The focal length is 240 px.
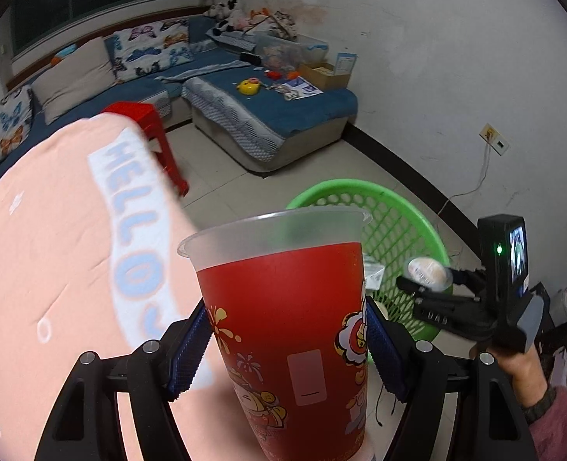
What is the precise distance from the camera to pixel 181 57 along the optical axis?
1.317m

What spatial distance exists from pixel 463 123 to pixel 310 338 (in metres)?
1.391

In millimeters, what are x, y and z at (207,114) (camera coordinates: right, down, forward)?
(-397, -612, 1112)

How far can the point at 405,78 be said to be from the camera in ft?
3.297

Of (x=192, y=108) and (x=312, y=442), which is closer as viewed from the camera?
(x=312, y=442)

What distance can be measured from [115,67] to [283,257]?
194.9 centimetres

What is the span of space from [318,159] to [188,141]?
2.621 feet

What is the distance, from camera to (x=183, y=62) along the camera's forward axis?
133.5 cm

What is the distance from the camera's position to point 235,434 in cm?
13.7

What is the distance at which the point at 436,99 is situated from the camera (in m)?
0.949

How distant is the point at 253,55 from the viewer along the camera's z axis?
128.8 cm

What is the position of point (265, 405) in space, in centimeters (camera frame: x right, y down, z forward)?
(-0.7, 6.5, 7.3)

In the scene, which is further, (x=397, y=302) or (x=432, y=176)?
(x=432, y=176)

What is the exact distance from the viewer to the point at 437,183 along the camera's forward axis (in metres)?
1.213

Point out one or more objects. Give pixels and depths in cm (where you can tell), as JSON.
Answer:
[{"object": "red printed plastic cup", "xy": [282, 304], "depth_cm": 7.4}, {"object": "green mesh basket", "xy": [398, 222]}, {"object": "blue corner sofa", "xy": [286, 104], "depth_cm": 103.9}]

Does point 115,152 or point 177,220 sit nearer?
point 177,220

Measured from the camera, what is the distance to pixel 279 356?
0.236ft

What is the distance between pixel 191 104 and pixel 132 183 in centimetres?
120.1
